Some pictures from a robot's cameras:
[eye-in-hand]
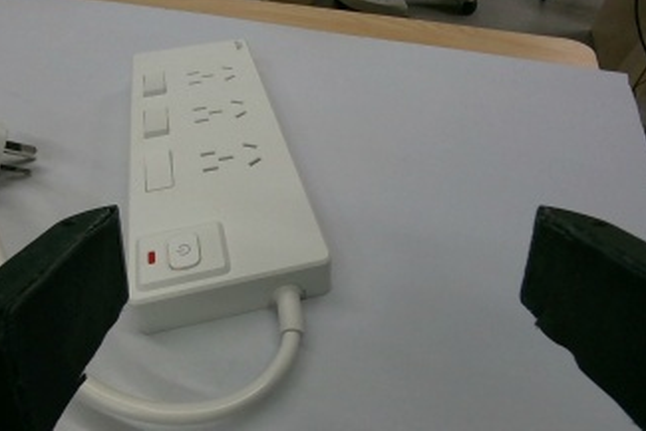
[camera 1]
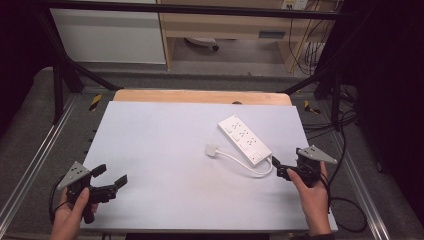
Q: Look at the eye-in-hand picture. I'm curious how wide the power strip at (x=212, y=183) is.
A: 8.7 centimeters.
